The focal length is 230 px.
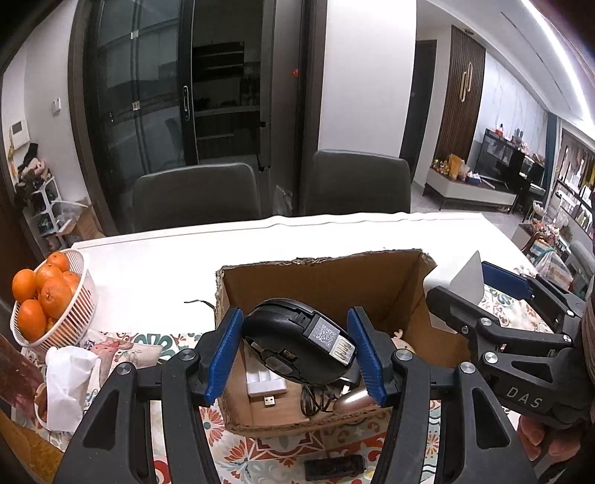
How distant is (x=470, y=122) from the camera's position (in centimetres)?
185.1

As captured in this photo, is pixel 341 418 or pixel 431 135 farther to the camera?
pixel 431 135

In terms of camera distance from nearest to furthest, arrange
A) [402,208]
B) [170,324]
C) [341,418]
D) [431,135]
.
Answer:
1. [341,418]
2. [170,324]
3. [402,208]
4. [431,135]

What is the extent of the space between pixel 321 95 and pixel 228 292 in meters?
1.218

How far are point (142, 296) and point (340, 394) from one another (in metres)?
0.367

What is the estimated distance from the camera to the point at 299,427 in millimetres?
110

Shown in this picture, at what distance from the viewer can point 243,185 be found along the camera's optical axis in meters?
0.556

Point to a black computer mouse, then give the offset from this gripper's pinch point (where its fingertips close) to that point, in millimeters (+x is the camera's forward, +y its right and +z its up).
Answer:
(298, 344), offset (-43, 2, -2)

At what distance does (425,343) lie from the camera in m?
0.238

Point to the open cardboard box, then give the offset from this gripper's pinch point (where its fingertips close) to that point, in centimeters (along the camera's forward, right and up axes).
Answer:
(327, 271), offset (10.2, 3.3, 1.6)

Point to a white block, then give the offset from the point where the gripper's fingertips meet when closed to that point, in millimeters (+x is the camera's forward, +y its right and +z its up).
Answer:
(266, 384), offset (105, -33, -118)

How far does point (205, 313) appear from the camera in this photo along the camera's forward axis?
0.337m

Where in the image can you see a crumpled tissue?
(68, 379)

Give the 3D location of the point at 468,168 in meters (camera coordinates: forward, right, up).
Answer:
(1.972, 2.038, 0.989)

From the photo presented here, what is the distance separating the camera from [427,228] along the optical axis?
555 millimetres

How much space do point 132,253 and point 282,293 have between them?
41.1cm

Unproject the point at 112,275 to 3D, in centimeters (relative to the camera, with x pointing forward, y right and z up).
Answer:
(37.9, -39.4, -4.8)

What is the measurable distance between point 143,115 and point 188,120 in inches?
12.22

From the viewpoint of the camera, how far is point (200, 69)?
6.826 feet

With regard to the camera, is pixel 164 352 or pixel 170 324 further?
pixel 170 324

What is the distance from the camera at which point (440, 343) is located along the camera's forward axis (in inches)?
8.32
